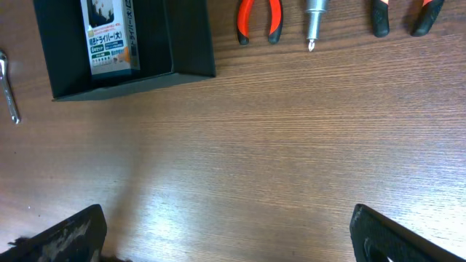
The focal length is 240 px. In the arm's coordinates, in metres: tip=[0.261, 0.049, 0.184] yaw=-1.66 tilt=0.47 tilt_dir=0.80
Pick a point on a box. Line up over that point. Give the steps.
Box: pixel (107, 14)
Spot straight below the gripper: (293, 139)
Gap right in the image ≈ -0.250 m
Gap up in the image ≈ 0.158 m
Image right, in the arm's axes = (cos(yaw), sin(yaw)) = (cos(-1.66), sin(-1.66)) = (-0.089, -0.996)
Image up, in the arm's axes = (-sin(yaw), cos(yaw)) = (0.996, -0.089)
Move = gap right × image right + gap up × image up = -0.250 × (-0.089, -0.996) + 0.158 × (0.996, -0.089) = (0.180, 0.235) m
New position = tip + move = (0.261, 0.049) + (0.180, 0.235) = (0.441, 0.284) m
Length of the move = √(0.180² + 0.235²) = 0.296 m
Lined up before the move (within 0.02 m)? 0.296 ≥ 0.02, so no
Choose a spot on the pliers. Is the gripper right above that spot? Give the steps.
Pliers: pixel (243, 18)
Spot straight below the gripper: (293, 139)
Gap right in the image ≈ -0.059 m
Gap up in the image ≈ 0.135 m
Image right, in the arm's axes = (cos(yaw), sin(yaw)) = (cos(-1.66), sin(-1.66)) = (-0.089, -0.996)
Image up, in the arm's axes = (-sin(yaw), cos(yaw)) = (0.996, -0.089)
Move = gap right × image right + gap up × image up = -0.059 × (-0.089, -0.996) + 0.135 × (0.996, -0.089) = (0.140, 0.047) m
New position = tip + move = (0.261, 0.049) + (0.140, 0.047) = (0.401, 0.096) m
Length of the move = √(0.140² + 0.047²) = 0.148 m
Lined up (within 0.02 m)? 0.148 ≥ 0.02, so no
